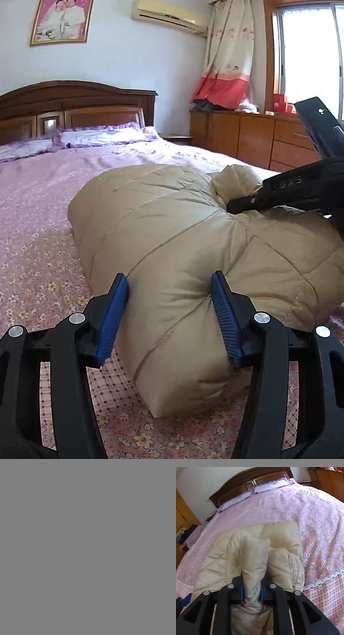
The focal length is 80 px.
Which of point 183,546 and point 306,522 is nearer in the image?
point 306,522

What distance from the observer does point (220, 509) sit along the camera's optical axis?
1378 millimetres

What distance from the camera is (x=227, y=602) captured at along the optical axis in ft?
0.166

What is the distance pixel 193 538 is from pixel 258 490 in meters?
1.623

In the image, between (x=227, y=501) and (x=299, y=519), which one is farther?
(x=227, y=501)

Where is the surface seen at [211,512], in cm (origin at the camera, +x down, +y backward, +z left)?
(-109.2, -179.0, 134.0)

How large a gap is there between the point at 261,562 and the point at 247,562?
15mm

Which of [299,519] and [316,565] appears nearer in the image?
[316,565]

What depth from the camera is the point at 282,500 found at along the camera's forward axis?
0.493 meters

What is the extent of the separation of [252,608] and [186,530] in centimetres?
206.5

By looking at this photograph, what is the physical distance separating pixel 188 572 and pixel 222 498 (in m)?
1.857

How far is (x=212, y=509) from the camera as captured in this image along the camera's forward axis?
1.742 metres

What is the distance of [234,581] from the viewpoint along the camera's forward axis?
0.260ft

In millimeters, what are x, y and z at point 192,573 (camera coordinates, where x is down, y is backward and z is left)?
(125, -320, 370)

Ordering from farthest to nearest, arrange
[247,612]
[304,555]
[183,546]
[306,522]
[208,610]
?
[183,546], [306,522], [304,555], [247,612], [208,610]

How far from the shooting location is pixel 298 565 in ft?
0.369

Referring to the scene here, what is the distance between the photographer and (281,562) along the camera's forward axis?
95 millimetres

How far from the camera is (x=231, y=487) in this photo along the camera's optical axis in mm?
1350

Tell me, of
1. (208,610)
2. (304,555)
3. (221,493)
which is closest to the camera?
(208,610)

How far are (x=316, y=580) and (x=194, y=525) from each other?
2.214 m

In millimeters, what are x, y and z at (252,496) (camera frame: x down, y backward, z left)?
(-860, -1073, 100)

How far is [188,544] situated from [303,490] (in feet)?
6.671

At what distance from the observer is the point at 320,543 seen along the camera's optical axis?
0.171 meters
